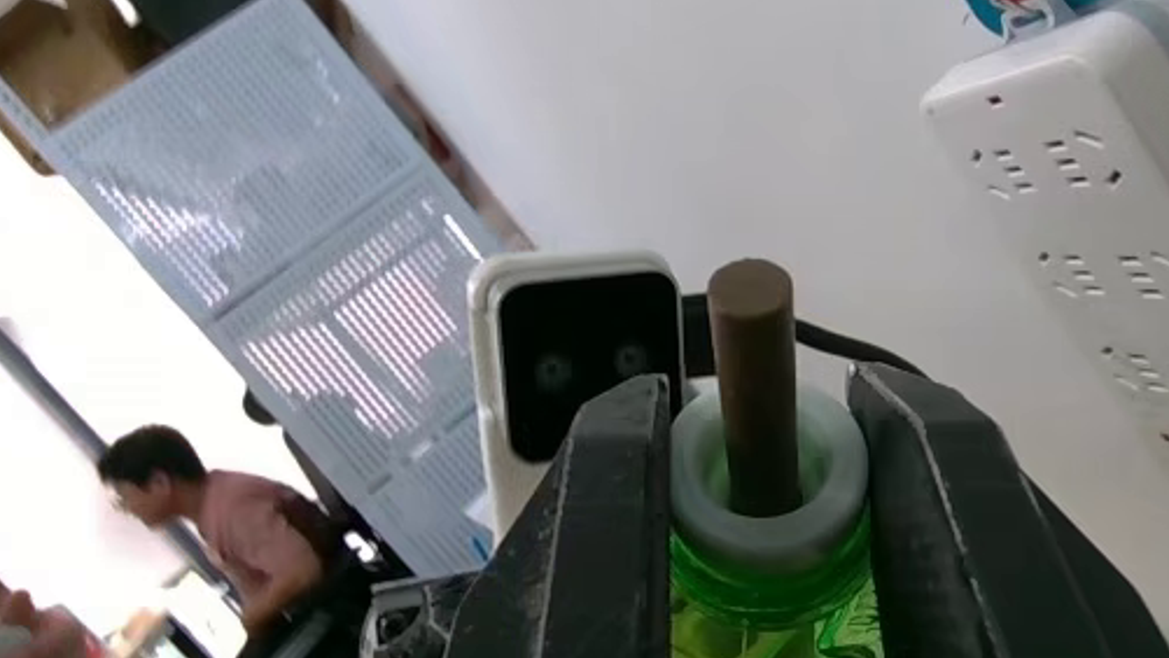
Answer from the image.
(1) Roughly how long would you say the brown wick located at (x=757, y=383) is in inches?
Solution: 1.0 in
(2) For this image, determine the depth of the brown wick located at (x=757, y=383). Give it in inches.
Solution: 3.2 in
